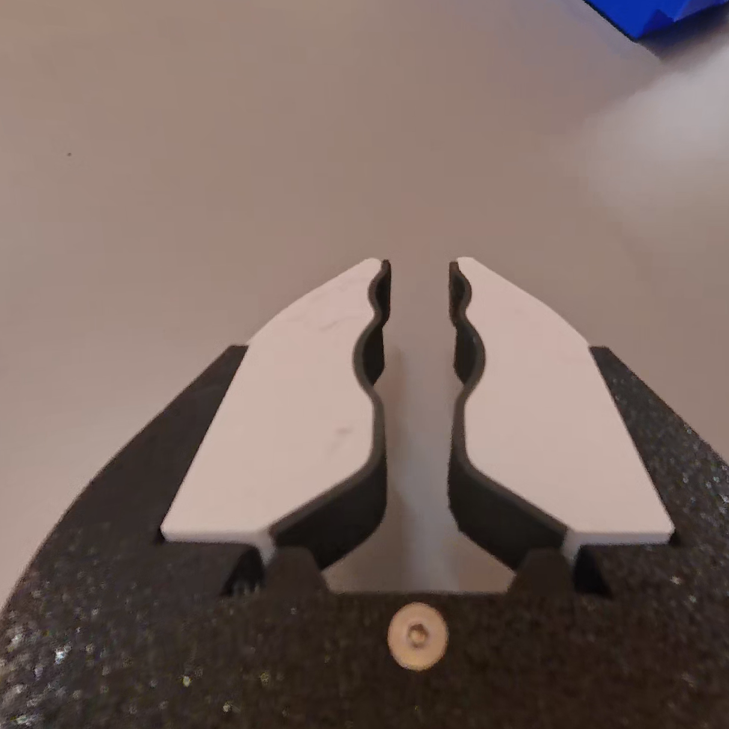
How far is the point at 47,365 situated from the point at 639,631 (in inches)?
7.03

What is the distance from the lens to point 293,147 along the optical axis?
8.57 inches

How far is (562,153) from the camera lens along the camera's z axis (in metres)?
0.24

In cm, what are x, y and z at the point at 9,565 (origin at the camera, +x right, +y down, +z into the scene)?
(-9.3, 5.1, 15.2)

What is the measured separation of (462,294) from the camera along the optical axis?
4.59 inches

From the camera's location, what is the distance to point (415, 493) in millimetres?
170

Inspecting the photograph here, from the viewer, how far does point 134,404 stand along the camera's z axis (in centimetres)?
17.0

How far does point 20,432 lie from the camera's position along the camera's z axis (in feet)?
0.54

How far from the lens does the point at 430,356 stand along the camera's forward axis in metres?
0.19

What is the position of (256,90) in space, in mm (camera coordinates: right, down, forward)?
(-51, -135, 227)

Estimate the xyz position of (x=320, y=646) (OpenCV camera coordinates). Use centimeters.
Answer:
(-0.4, 2.7, 5.3)

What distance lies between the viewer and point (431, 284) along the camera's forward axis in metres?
0.20

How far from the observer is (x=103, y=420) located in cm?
16.7
